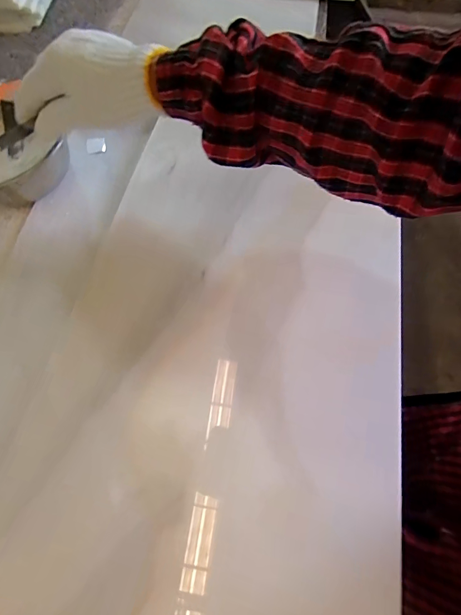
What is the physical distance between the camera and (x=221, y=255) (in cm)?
35.1

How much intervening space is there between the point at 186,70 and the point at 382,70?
0.139m

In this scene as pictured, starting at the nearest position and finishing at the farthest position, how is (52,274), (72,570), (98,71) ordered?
(72,570) → (98,71) → (52,274)

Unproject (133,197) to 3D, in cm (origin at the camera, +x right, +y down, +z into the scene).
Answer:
(-11.0, -12.2, 38.7)

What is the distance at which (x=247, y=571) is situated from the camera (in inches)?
9.38

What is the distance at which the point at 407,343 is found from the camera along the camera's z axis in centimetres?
133.4

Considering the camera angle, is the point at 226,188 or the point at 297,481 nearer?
the point at 297,481

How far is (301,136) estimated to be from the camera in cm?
26.9

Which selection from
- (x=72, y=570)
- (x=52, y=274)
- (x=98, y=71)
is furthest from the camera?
(x=52, y=274)

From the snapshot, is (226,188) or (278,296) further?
(226,188)

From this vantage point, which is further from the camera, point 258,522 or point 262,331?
point 262,331

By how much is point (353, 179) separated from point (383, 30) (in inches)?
3.64

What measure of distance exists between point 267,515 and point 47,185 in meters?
0.400

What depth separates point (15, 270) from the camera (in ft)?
1.162

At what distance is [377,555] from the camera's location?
237 millimetres

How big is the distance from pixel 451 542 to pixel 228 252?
0.346 meters

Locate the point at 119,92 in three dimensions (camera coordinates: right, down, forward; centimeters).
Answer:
(-9.3, -17.7, 28.7)

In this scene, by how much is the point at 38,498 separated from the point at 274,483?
0.180m

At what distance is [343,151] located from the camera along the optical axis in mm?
268

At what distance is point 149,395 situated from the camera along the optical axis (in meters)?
0.295

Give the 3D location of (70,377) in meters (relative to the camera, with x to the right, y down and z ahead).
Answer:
(-0.142, 0.062, 0.300)

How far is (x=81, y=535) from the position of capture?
0.243m

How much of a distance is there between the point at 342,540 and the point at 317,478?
1.63 inches
